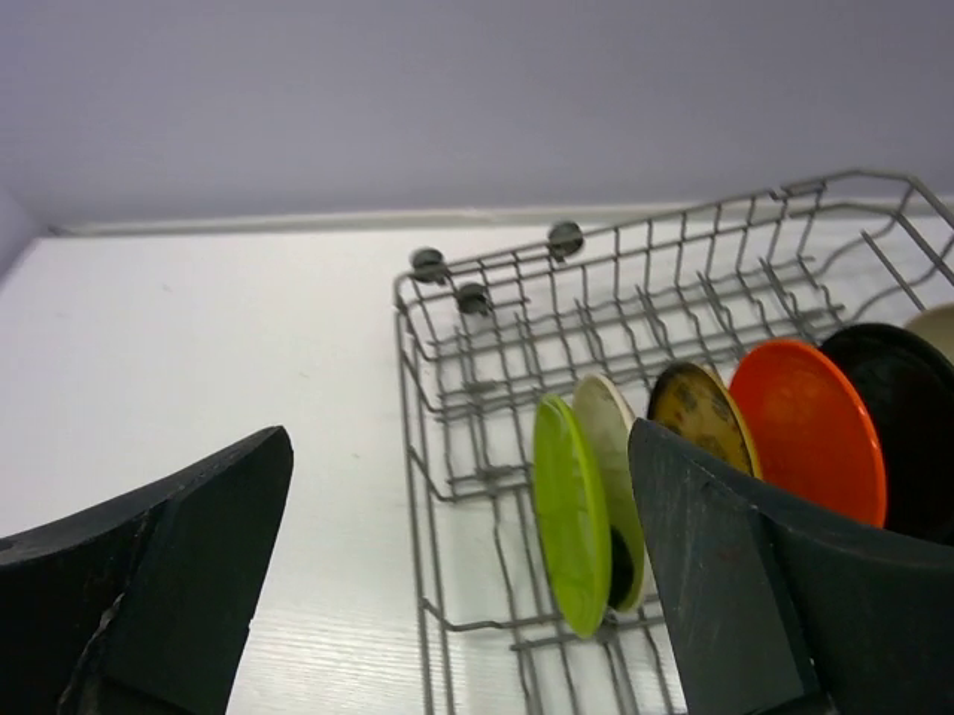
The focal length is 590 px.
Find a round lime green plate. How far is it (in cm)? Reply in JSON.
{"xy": [568, 484], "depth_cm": 36.8}
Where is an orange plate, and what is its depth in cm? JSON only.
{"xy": [802, 410], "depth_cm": 35.7}
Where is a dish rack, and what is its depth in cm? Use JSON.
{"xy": [802, 259], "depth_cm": 53.4}
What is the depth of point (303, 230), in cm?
69.9
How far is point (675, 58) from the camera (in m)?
0.494
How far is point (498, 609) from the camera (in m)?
0.414
